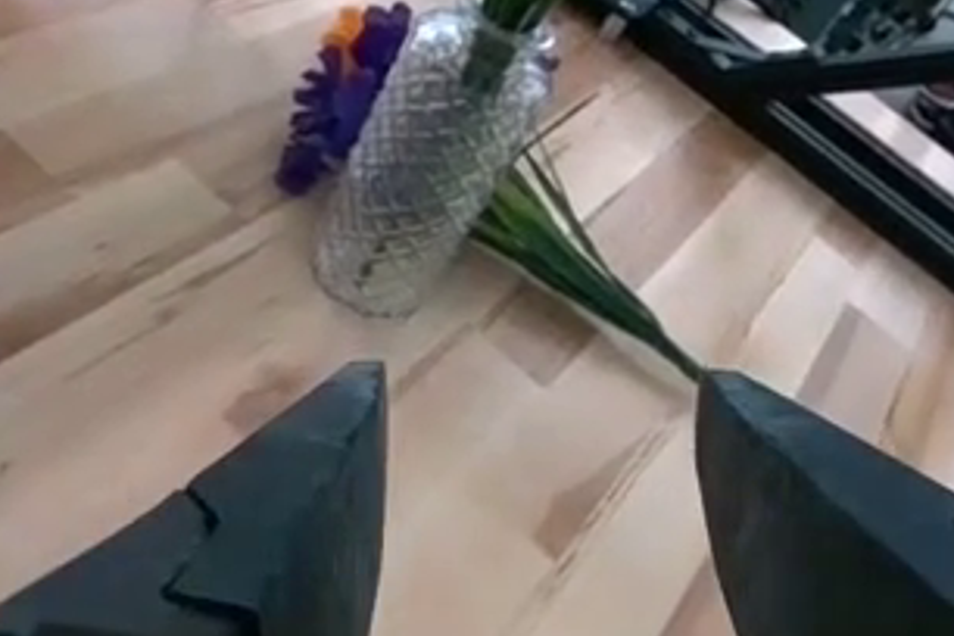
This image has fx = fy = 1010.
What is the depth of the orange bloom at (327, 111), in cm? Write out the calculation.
Actual size ≈ 9.4 cm
Edges: (287, 192), (379, 8)
Size in pixels = √((379 − 287)² + (192 − 8)²) = 206 px
Depth = focal length × actual size ÷ size in pixels = 1010 × 9.4 ÷ 206 = 46.1 cm
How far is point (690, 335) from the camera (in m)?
0.48
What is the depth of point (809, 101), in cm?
66.4
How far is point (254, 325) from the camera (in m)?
0.37
